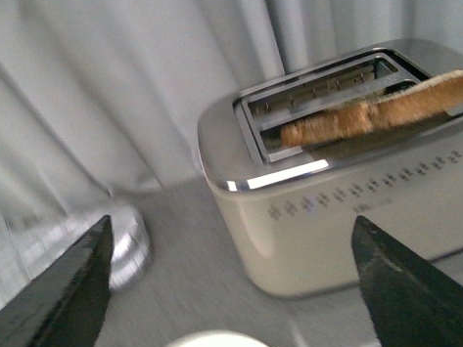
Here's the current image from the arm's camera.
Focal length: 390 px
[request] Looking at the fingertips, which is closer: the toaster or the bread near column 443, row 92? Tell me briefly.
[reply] The nearer one: the bread.
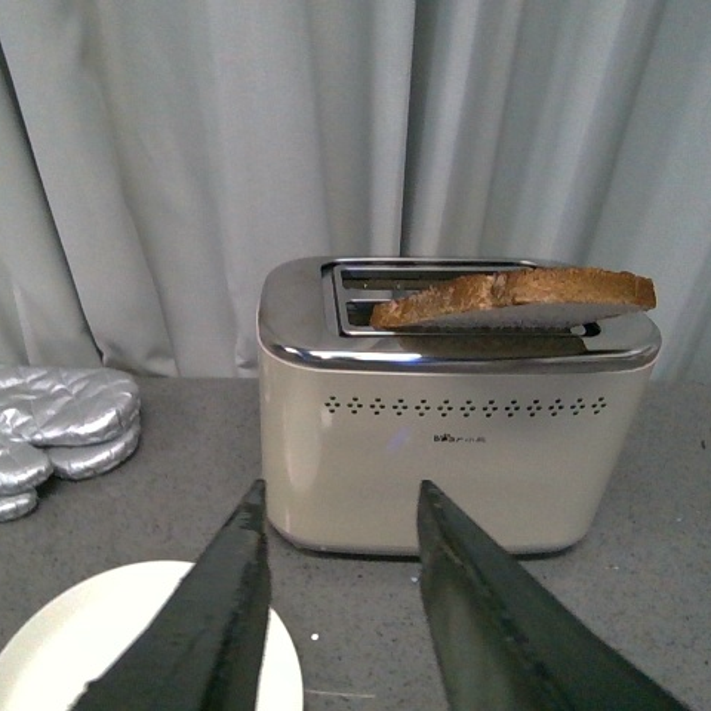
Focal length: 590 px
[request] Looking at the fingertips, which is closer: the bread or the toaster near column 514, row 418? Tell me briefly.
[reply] The nearer one: the bread.
